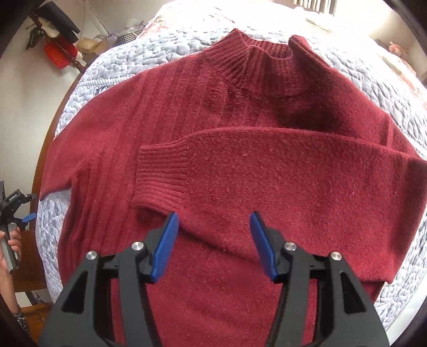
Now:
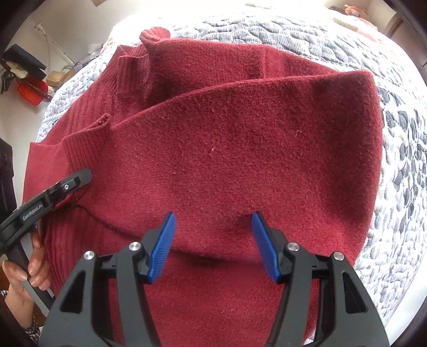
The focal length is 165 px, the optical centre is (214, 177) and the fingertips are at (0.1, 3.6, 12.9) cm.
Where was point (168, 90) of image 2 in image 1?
[327, 122]
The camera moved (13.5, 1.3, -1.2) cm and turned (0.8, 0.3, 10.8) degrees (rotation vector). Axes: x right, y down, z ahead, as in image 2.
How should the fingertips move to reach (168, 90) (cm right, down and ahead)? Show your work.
Same point in image 1: (327, 122)
Lens distortion: too large to triangulate
Estimated depth ≈ 13.3 cm
Right of the camera ≈ -4.2 cm
Down from the camera ≈ -8.1 cm
From the fingertips = (right, down, depth) - fingertips = (-4.2, -8.1, 13.3) - (0.1, 3.6, 12.9) = (-4.3, -11.7, 0.4) cm
Is that point where the fingertips would close? no
